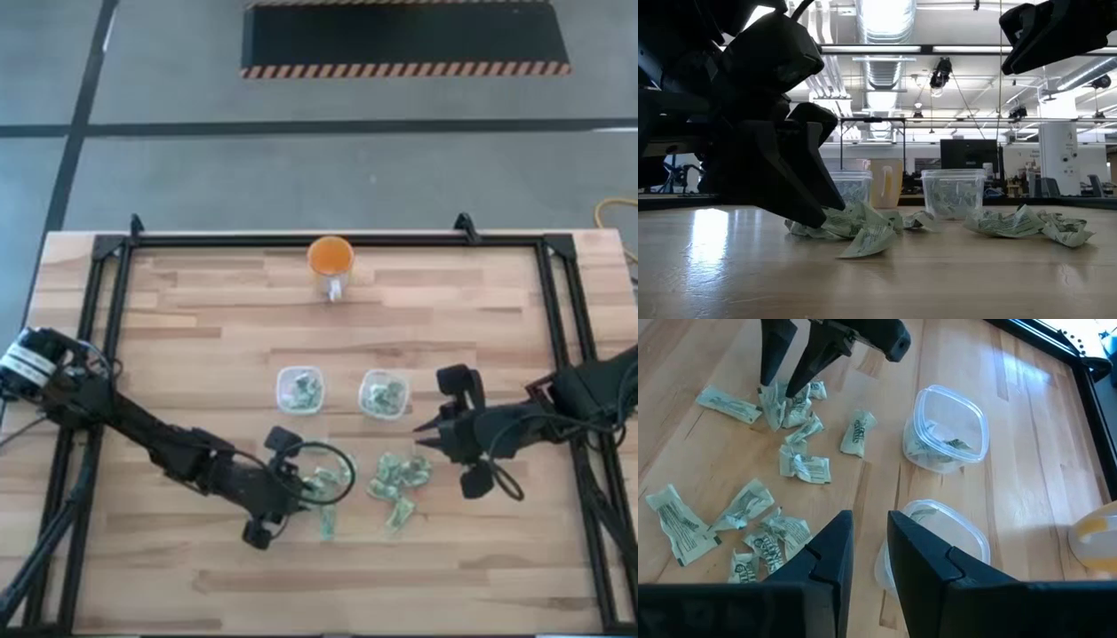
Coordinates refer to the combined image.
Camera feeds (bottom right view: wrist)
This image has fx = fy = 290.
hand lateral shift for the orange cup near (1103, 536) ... Right 267 mm
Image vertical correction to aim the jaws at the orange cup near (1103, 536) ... Down
